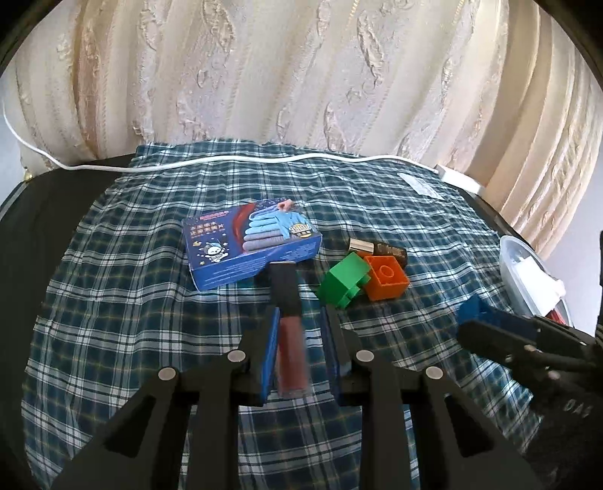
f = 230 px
Checking: how far is the cream patterned curtain seen at (302, 75) from the spot at pixel (259, 98)? (in millimeters) Just the number.
Answer: 76
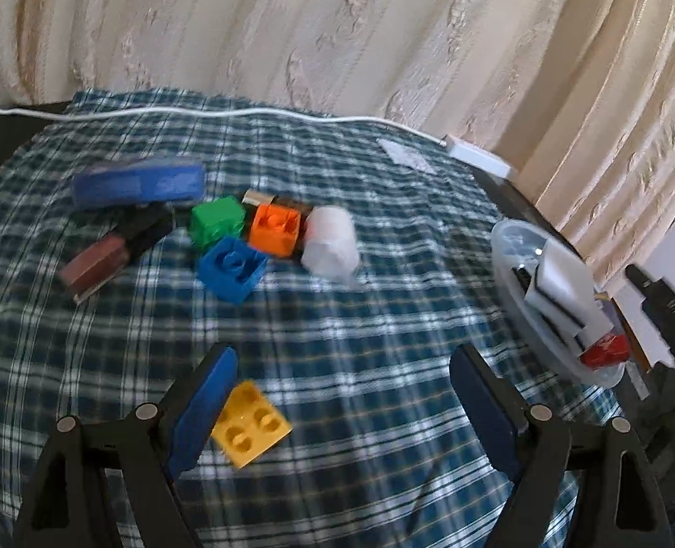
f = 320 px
Checking: how far is the white roll seen at (330, 246) from the spot at pixel (571, 341)? (in millimeters) Just the number.
Answer: 232
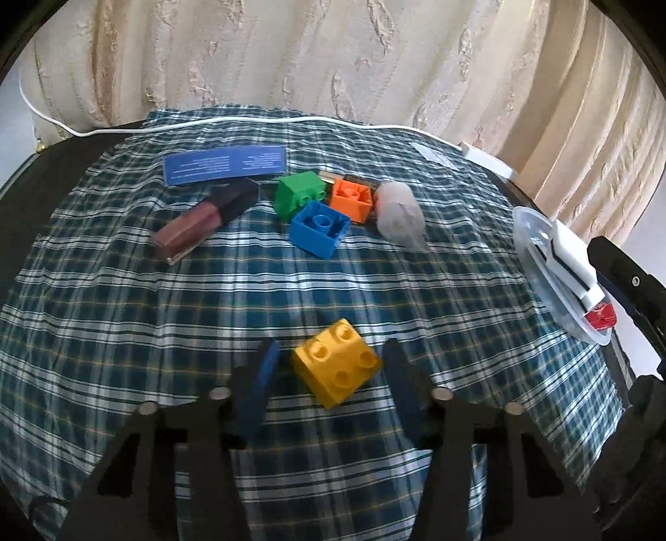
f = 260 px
Checking: how far is the yellow brick seen at (336, 368) from the tablecloth seen at (125, 312)? (in millimeters) Just the number.
Answer: 124
